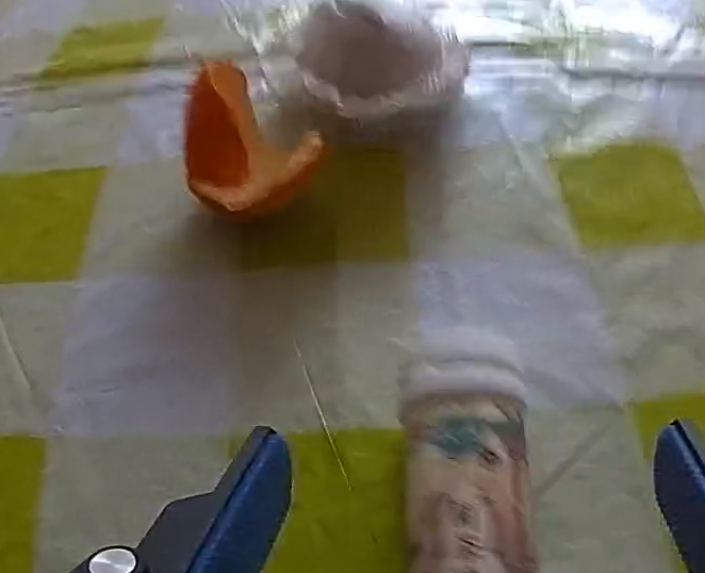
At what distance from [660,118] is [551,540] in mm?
185

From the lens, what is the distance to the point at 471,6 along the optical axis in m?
0.300

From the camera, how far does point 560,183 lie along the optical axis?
0.224 m

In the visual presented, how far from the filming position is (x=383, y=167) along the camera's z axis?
231mm

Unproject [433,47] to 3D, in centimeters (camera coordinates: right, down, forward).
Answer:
(2.8, -8.9, 23.0)

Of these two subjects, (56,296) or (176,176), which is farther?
(176,176)

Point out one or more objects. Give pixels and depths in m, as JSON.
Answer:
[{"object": "crumpled white tissue", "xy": [378, 62], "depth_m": 0.219}, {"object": "yellow-green checked plastic cloth", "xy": [80, 307], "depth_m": 0.199}, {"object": "white cap", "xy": [464, 374], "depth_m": 0.148}, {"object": "orange peel", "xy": [245, 158], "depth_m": 0.203}]

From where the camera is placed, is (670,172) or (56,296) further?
(670,172)

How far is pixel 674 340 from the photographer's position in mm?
183

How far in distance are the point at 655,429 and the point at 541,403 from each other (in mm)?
34

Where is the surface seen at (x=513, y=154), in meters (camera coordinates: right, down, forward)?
(0.059, -0.049, 0.233)

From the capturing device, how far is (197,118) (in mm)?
203

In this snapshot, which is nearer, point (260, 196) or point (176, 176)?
point (260, 196)

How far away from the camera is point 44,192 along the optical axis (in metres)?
0.230

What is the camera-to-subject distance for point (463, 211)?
0.217m

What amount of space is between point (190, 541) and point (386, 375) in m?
0.101

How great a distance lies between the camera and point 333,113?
0.697 feet

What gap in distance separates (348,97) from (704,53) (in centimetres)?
19.5
